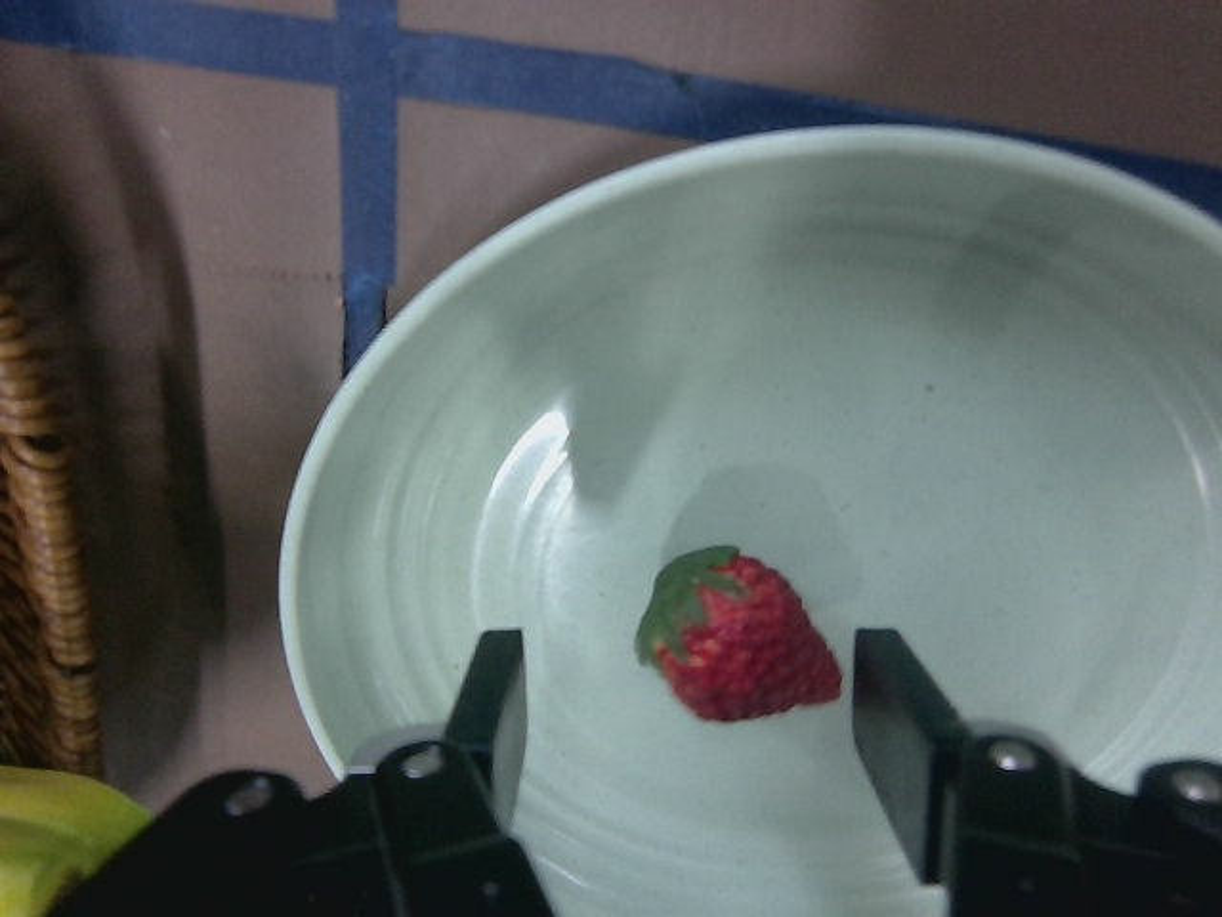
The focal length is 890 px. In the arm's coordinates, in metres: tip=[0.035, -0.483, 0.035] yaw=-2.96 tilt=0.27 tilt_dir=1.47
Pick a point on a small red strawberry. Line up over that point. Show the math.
Small red strawberry: at (728, 631)
Spot straight below the gripper: (693, 629)
Gap right in the picture: about 0.007 m
Gap up in the picture: about 0.000 m
Picture right, in the arm's axes = (cos(yaw), sin(yaw)) = (cos(-2.96), sin(-2.96)) = (-0.984, -0.181)
Picture up, in the arm's axes = (-sin(yaw), cos(yaw)) = (0.181, -0.984)
Move = gap right * picture right + gap up * picture up = 0.007 * (-0.984, -0.181) + 0.000 * (0.181, -0.984) = (-0.007, -0.001) m
New position = tip + move = (0.035, -0.483) + (-0.007, -0.001) = (0.028, -0.484) m
Length of the move = sqrt((-0.007)^2 + (-0.001)^2) = 0.007 m
Lined up to begin with (within 0.02 m)? 0.007 < 0.02, so yes
